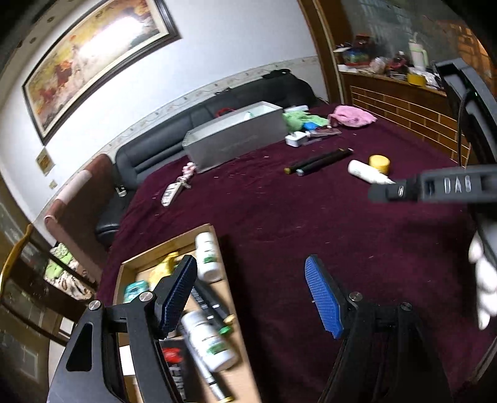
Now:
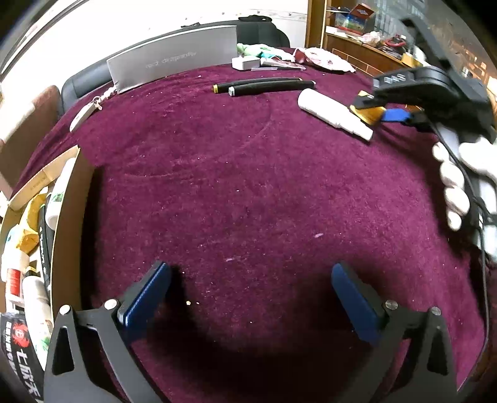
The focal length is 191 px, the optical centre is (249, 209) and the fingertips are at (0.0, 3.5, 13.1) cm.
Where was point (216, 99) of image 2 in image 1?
[291, 179]
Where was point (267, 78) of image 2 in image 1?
[319, 154]
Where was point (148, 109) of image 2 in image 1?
[243, 190]
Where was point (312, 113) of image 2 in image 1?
[356, 175]
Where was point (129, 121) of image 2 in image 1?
[232, 201]
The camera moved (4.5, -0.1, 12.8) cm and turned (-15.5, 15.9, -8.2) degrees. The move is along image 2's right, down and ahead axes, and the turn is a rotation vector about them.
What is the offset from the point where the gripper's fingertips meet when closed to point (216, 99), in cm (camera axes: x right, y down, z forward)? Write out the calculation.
Same point in image 1: (291, 179)
Lens distortion: too large to triangulate
Depth: about 23.2 cm
Right of the camera: about -4.5 cm
Down from the camera: about -15.3 cm
Offset = (right, down, depth) - fingertips = (-4.5, -15.3, 23.2) - (0.0, 3.5, 13.1) = (-4.5, -18.8, 10.1) cm
Would closing now pinch that exact spot? no
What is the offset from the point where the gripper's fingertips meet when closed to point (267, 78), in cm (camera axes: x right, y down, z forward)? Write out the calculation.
Same point in image 1: (319, 154)
Lens distortion: too large to triangulate
Depth: about 24.5 cm
Right of the camera: about 2.9 cm
Down from the camera: about -20.5 cm
Offset = (right, down, depth) - fingertips = (2.9, -20.5, 24.5) - (0.0, 3.5, 13.1) = (2.9, -24.0, 11.4) cm
Would closing now pinch that exact spot? no
